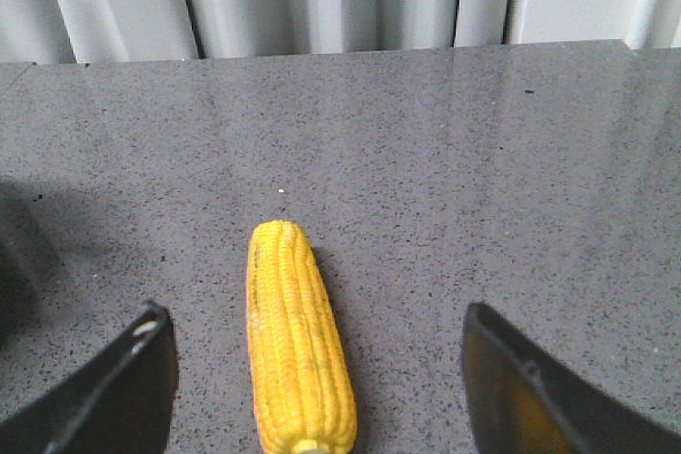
Sideways adjustment for the corn at 304,397? Report lengths in cm. 0.5 to the left
how far in front of the tool tip is the corn at 304,397, along the approach
Report lengths in cm. 11.7
wrist view, fingers at the corn at 304,397, up or down? down
